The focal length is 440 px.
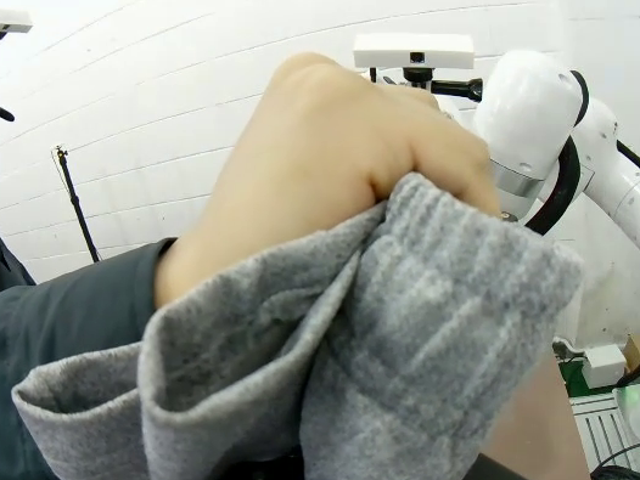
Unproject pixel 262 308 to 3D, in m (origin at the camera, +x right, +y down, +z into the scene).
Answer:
(-0.012, 0.014, 0.091)

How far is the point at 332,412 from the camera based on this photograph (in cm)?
8.8

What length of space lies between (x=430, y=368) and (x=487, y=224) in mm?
28

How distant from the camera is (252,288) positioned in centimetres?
9.0

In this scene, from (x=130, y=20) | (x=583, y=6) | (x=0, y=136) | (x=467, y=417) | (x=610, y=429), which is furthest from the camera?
(x=0, y=136)

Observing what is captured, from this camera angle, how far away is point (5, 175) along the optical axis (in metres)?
2.010

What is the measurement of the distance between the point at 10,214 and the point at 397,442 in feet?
8.926

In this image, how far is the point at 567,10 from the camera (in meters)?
1.286

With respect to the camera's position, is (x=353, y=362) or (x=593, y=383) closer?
(x=353, y=362)

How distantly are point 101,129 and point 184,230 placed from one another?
0.618 m

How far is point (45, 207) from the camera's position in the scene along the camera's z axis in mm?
2025

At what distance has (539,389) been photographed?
0.673 m

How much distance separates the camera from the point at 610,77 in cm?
133.2

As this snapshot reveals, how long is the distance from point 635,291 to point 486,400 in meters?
1.976

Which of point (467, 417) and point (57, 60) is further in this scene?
point (57, 60)

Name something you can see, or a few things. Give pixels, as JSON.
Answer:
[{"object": "gathered grey fabric", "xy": [434, 321]}]

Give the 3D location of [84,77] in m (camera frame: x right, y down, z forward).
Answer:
(-1.069, -0.762, 1.726)

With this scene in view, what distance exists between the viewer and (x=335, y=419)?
87 mm
